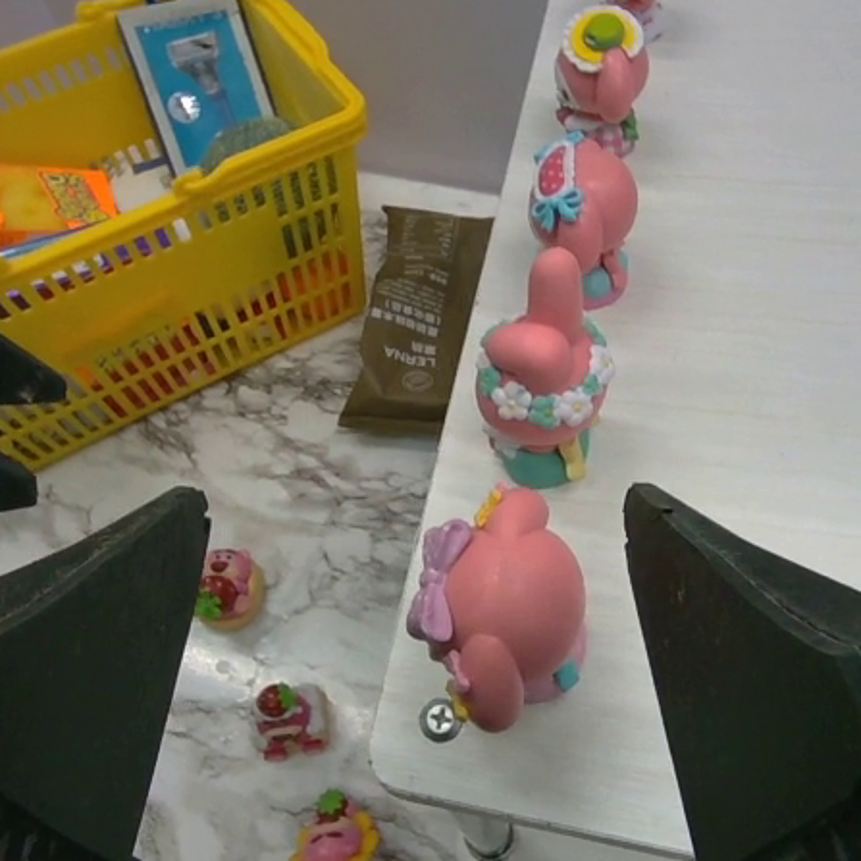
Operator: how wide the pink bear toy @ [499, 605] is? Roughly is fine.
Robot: 42mm
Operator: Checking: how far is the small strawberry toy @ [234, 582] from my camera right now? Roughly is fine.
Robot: 579mm
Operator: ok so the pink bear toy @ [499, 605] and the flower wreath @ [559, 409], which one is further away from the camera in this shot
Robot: The flower wreath
